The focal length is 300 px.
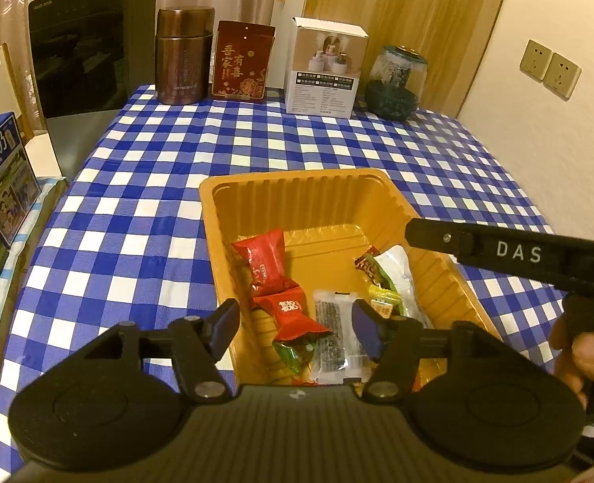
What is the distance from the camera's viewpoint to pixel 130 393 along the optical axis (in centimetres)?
5.3

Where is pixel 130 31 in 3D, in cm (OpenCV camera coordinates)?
(-41.2, -51.5, 50.1)

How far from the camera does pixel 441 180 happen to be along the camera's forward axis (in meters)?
0.478

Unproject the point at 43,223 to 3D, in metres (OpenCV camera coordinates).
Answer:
(-0.726, -0.045, 0.611)

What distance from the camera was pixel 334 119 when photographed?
556 millimetres

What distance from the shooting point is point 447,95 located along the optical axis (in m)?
0.683

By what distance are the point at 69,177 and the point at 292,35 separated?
82.8 centimetres

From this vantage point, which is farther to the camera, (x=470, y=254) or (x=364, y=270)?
(x=364, y=270)

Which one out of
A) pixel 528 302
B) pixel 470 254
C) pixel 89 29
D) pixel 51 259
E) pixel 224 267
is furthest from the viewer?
pixel 89 29

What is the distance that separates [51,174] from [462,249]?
3.639 ft

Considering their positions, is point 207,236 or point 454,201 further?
point 454,201

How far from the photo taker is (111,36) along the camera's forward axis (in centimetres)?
48.1

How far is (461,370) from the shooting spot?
2.43 inches

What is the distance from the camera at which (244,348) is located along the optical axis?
17.7cm

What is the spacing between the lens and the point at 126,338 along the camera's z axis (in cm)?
7.9

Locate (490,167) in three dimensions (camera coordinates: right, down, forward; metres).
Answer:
(0.453, -0.169, 0.569)

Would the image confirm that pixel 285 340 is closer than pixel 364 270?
Yes

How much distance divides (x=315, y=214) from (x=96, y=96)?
0.715m

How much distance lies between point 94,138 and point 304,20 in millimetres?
666

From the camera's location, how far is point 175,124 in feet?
1.483

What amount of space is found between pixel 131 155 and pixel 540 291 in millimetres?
659

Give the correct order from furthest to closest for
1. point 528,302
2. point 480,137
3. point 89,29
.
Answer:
point 480,137, point 89,29, point 528,302

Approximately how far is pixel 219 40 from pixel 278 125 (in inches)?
8.07
